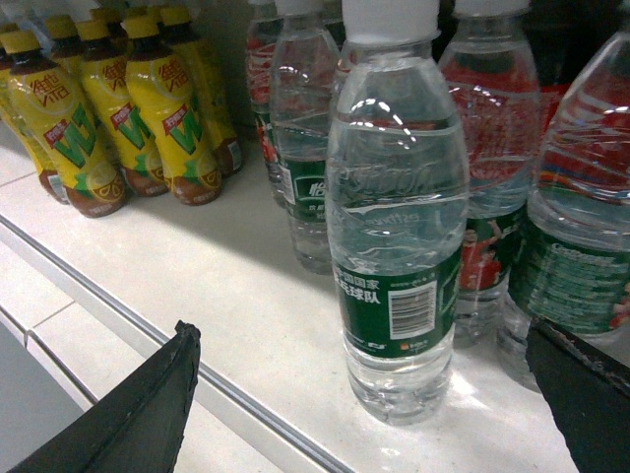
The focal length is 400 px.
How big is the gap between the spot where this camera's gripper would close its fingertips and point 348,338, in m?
0.108

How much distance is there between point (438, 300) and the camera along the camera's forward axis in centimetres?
18.0

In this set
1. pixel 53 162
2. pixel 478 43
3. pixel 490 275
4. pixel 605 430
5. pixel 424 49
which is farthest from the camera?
pixel 53 162

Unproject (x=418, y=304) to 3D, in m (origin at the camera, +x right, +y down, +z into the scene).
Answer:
(0.043, 0.026, 0.176)

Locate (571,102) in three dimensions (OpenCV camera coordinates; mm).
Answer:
(111, -64, 173)

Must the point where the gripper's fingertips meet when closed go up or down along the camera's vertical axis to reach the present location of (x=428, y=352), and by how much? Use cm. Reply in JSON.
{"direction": "down", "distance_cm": 3.2}

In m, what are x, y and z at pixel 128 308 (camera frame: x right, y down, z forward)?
(-0.176, 0.058, 0.355)

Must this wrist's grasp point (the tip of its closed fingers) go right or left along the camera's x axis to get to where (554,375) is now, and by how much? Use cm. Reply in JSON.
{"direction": "right", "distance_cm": 4.3}

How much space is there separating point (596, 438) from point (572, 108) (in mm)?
149

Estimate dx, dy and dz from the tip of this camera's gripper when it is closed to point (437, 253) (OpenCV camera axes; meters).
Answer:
(0.040, -0.019, 0.065)

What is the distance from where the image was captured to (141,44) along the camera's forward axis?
393mm

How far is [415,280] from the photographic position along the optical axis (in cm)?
16.9

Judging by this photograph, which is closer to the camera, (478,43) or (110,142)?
(478,43)

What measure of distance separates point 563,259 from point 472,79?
3.85 inches

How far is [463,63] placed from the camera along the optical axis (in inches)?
7.32

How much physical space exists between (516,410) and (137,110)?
0.474 metres

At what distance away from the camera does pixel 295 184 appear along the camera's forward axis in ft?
1.011

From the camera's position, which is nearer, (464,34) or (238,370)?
(464,34)

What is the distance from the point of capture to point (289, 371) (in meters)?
0.281

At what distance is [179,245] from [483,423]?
0.333 metres

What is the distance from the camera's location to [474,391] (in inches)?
10.02

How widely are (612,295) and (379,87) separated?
0.503 feet

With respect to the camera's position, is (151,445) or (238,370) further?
(238,370)

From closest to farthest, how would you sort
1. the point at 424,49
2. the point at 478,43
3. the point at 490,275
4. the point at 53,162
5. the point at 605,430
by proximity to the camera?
the point at 605,430 → the point at 424,49 → the point at 478,43 → the point at 490,275 → the point at 53,162

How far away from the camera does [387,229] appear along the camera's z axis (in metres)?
0.157

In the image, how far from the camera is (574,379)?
80mm

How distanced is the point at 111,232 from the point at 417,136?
425mm
